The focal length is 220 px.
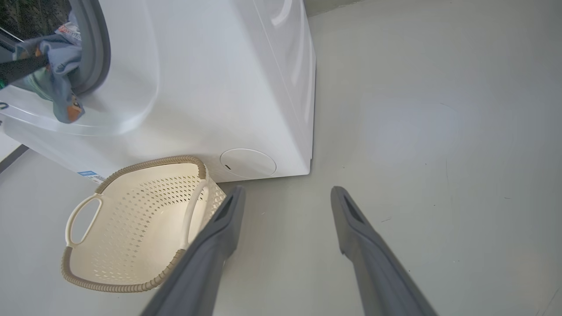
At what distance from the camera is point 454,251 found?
289 mm

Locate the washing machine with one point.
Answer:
(210, 88)

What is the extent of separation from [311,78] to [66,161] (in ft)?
1.946

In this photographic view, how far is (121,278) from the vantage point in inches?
16.21

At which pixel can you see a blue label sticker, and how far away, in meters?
[90, 175], 0.517 meters

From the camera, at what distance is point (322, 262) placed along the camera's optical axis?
0.341 m

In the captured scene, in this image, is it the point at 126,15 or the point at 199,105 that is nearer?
the point at 126,15

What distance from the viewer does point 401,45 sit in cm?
55.1

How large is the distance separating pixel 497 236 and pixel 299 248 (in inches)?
11.13

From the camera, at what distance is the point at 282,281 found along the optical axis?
1.139ft

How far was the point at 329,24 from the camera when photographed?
29.13 inches

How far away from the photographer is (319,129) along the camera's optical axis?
49.7cm

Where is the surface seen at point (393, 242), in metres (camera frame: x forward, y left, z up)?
(0.322, -0.171, -0.130)

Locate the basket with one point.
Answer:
[131,287]

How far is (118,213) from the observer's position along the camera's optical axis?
463 millimetres

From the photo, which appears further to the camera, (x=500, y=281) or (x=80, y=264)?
(x=80, y=264)

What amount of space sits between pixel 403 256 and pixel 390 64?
1.467 ft

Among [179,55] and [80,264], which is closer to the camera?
[179,55]

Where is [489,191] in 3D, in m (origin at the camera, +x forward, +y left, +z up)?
(0.312, -0.317, -0.053)

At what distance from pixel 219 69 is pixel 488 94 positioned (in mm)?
495
